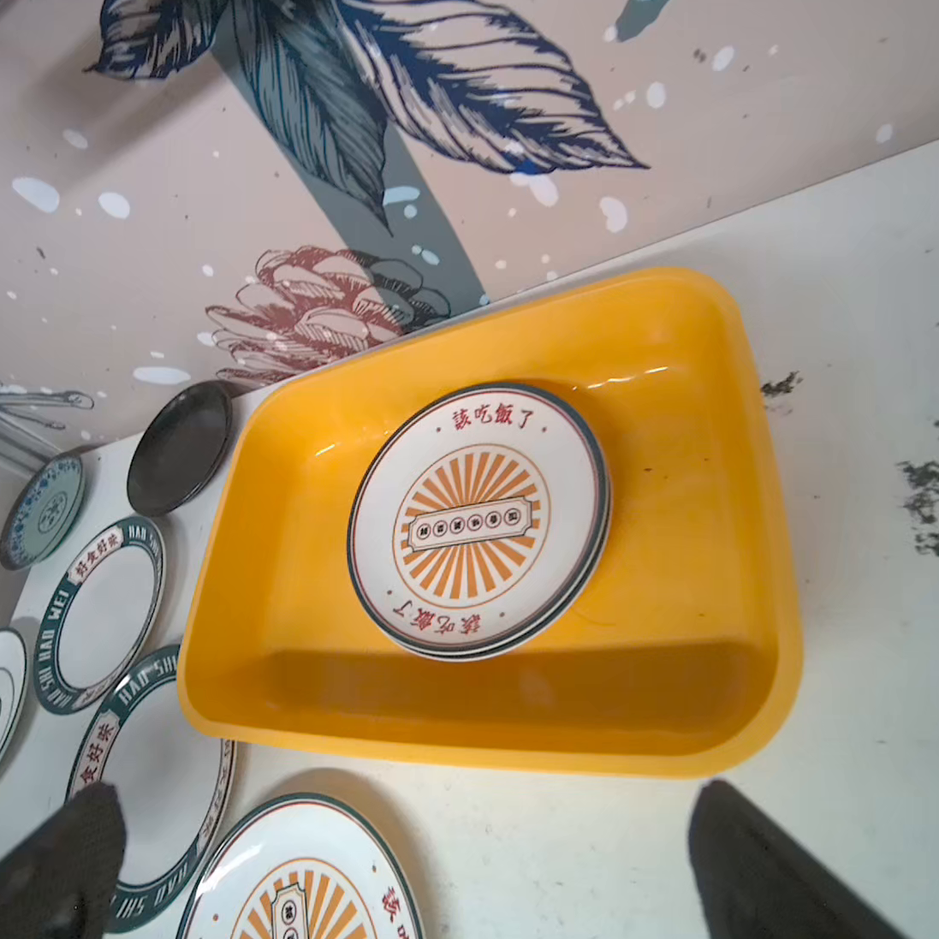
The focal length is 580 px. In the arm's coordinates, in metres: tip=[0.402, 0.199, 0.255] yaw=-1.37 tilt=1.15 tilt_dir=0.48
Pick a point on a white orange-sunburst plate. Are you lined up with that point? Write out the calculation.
White orange-sunburst plate: at (481, 508)
Going straight down, the gripper lands at: (675, 867)
Gap right in the picture: about -0.067 m
Gap up in the picture: about 0.187 m
Picture right, in the arm's axes = (cos(yaw), sin(yaw)) = (cos(-1.37), sin(-1.37)) = (0.199, -0.980)
Picture up, in the arm's axes = (-sin(yaw), cos(yaw)) = (0.980, 0.199)
Move = gap right * picture right + gap up * picture up = -0.067 * (0.199, -0.980) + 0.187 * (0.980, 0.199) = (0.170, 0.103) m
Goal = tip + move = (0.402, 0.199) + (0.170, 0.103) = (0.572, 0.302) m
Distance to move = sqrt(0.170^2 + 0.103^2) = 0.199 m
Lined up (within 0.02 m)? 0.199 >= 0.02, so no
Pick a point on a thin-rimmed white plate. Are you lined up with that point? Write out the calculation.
Thin-rimmed white plate: at (167, 769)
Going straight down, the gripper lands at: (675, 867)
Gap right in the picture: about -0.355 m
Gap up in the picture: about 0.070 m
Picture right, in the arm's axes = (cos(yaw), sin(yaw)) = (cos(-1.37), sin(-1.37)) = (0.199, -0.980)
Picture up, in the arm's axes = (-sin(yaw), cos(yaw)) = (0.980, 0.199)
Move = gap right * picture right + gap up * picture up = -0.355 * (0.199, -0.980) + 0.070 * (0.980, 0.199) = (-0.002, 0.362) m
Goal = tip + move = (0.402, 0.199) + (-0.002, 0.362) = (0.400, 0.561) m
Distance to move = sqrt((-0.002)^2 + 0.362^2) = 0.362 m
Lined up (within 0.02 m)? 0.362 >= 0.02, so no
